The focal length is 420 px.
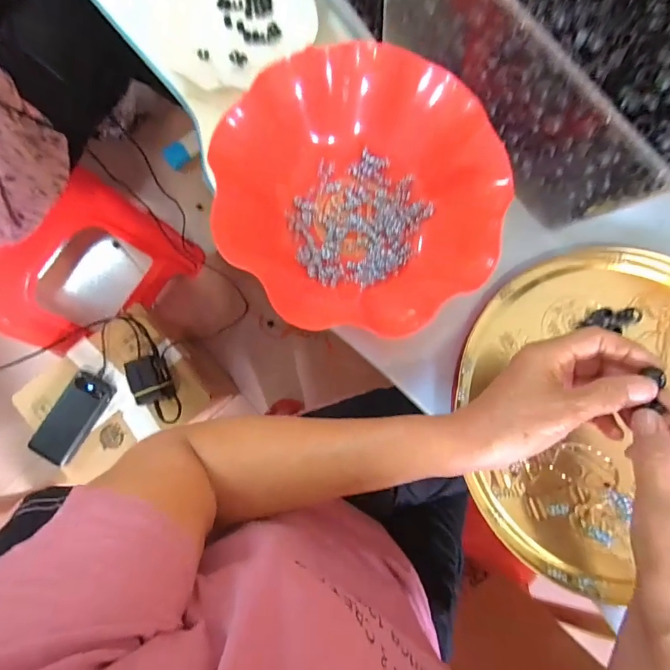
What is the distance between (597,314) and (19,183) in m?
0.682

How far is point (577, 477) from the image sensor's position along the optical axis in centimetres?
36.0

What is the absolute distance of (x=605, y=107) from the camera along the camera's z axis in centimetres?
25.0

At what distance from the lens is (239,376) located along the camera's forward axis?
40.70 inches

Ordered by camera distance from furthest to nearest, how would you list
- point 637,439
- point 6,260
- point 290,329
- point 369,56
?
point 290,329, point 6,260, point 369,56, point 637,439

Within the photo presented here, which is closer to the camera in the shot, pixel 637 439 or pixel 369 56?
pixel 637 439

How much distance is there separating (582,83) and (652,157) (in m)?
0.061

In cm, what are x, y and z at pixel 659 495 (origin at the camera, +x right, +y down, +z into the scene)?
(19.9, 9.9, 25.5)

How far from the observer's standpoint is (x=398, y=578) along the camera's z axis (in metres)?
0.389

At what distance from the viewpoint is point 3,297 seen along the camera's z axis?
66.3 cm

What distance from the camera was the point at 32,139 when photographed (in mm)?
512

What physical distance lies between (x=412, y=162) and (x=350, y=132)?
0.199ft

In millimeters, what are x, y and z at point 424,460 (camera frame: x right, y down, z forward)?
(63, 88, 292)

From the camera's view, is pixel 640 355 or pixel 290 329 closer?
pixel 640 355

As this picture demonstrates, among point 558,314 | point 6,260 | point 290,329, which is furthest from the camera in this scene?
point 290,329

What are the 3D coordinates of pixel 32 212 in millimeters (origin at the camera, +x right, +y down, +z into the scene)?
(-416, -169, 572)

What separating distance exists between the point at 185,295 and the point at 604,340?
2.866ft

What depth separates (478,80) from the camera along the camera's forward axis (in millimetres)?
330

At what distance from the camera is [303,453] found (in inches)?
11.67

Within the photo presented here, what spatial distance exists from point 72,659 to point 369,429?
0.653ft

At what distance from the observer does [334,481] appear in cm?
29.9

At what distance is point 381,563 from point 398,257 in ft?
0.921
